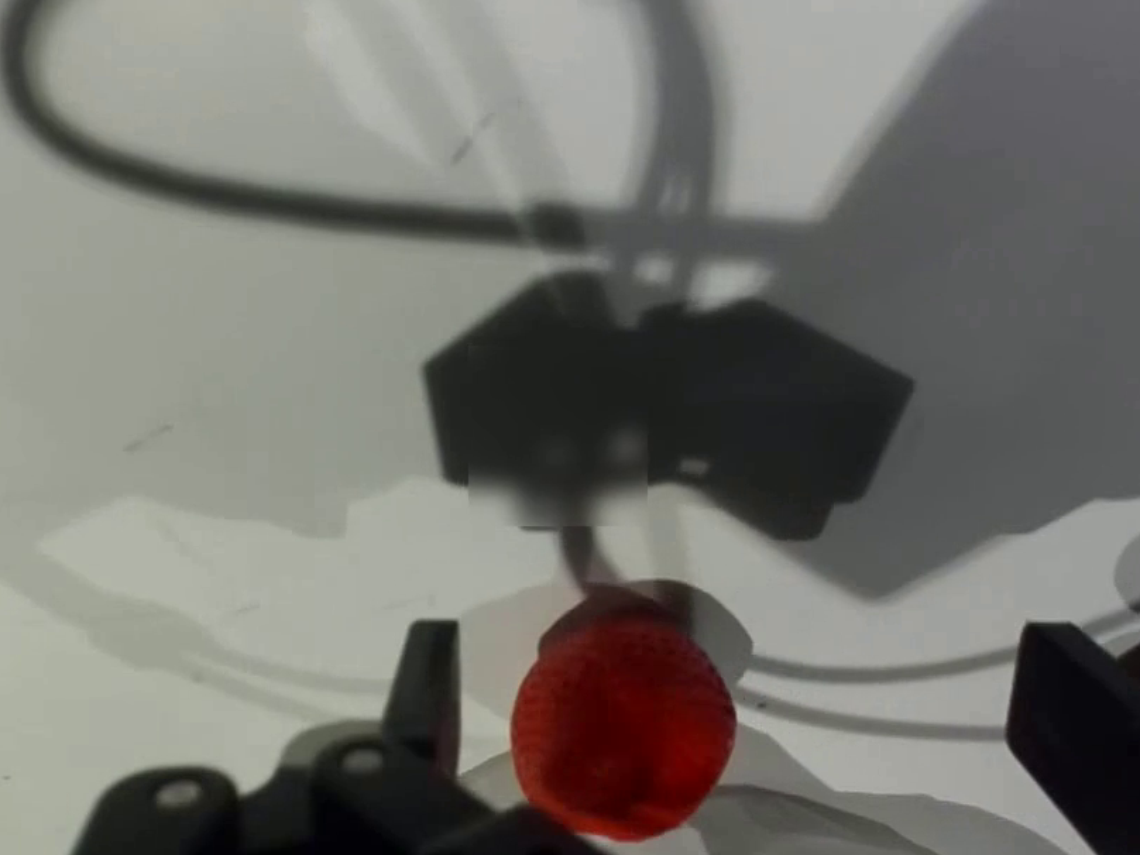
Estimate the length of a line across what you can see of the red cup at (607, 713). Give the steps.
True size ≈ 4.3 cm
Opposite edges: (530, 667), (718, 779)
Size in the image = √((718 − 530)² + (779 − 667)²) = 219 px
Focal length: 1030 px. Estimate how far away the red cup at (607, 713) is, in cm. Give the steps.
Depth = focal length × true size ÷ size in the image = 1030 × 4.3 ÷ 219 = 20.2 cm
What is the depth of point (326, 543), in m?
0.211
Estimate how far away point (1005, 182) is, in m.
0.164
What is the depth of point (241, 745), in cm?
25.2
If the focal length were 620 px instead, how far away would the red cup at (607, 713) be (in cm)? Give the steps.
Depth = focal length × true size ÷ size in the image = 620 × 4.3 ÷ 219 = 12.2 cm
